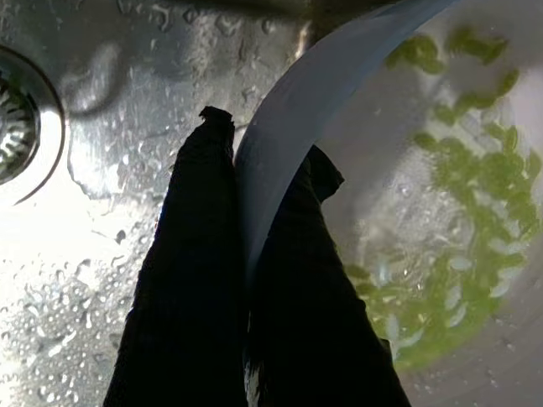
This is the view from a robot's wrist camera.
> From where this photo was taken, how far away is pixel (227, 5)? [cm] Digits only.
38.3
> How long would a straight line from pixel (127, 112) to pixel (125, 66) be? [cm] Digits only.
3.2
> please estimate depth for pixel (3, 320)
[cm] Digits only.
37.8
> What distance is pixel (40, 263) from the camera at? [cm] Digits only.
37.8
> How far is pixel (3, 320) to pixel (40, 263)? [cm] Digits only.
5.1
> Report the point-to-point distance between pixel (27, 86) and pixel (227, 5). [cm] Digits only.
15.1
